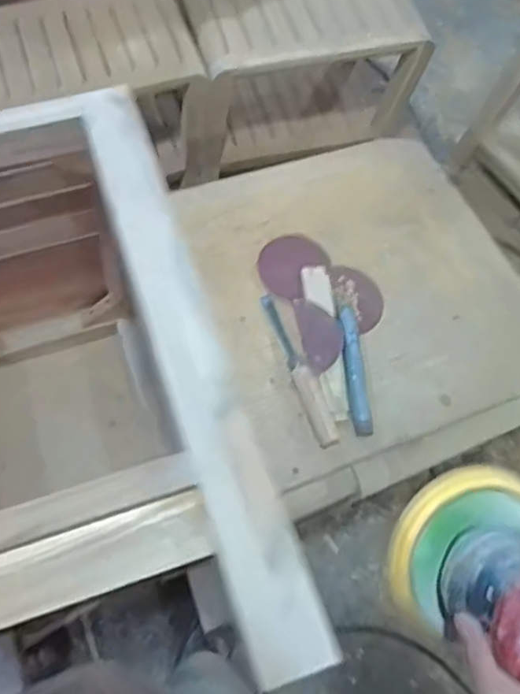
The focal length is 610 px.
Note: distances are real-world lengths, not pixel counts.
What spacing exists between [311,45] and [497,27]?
99.7 centimetres

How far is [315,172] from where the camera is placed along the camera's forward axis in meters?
1.109

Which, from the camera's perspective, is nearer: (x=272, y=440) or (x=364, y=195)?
(x=272, y=440)

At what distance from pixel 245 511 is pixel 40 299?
21.40 inches

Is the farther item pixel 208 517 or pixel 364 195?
pixel 364 195

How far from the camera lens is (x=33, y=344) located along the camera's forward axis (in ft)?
2.848

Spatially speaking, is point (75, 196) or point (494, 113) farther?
point (494, 113)

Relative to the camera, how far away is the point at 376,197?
1.092 metres

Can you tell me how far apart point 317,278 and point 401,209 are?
233 millimetres

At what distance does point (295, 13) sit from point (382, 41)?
198 mm

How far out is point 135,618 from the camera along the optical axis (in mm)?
1233

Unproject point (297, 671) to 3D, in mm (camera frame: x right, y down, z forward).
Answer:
(16, 166, 361)

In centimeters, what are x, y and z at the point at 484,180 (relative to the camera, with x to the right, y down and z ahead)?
(60.2, -46.1, 168.8)

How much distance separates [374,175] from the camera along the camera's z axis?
43.53 inches

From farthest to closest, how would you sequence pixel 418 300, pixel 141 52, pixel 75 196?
pixel 141 52 > pixel 418 300 > pixel 75 196

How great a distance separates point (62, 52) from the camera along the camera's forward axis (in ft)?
3.668

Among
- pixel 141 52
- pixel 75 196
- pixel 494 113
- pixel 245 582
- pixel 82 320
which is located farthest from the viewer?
pixel 494 113

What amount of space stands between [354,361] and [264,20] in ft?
2.521

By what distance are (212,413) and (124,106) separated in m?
0.256

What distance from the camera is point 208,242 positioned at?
38.66 inches

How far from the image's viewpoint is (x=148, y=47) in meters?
1.155

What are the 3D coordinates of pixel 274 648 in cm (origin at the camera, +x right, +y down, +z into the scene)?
(0.4, 15.6, 36.2)

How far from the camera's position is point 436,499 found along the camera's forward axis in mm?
432
